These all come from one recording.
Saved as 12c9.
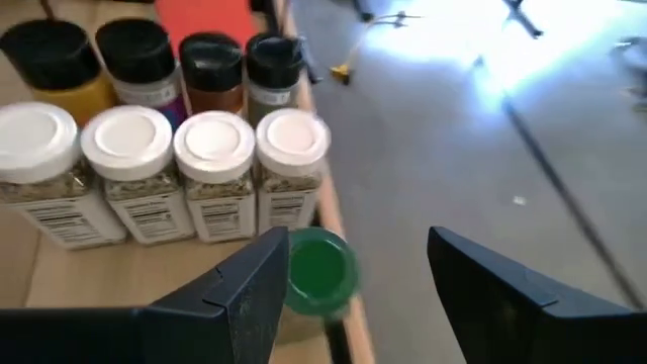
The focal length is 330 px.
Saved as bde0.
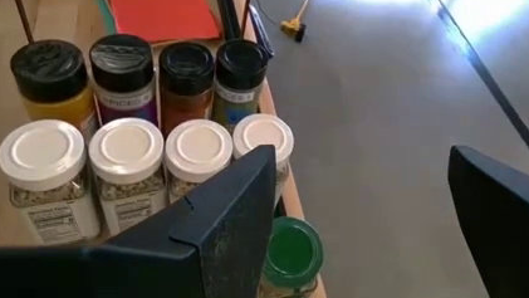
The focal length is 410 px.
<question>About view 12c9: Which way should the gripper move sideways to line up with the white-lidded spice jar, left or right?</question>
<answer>left</answer>
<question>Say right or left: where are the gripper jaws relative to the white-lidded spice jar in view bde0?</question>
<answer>right</answer>
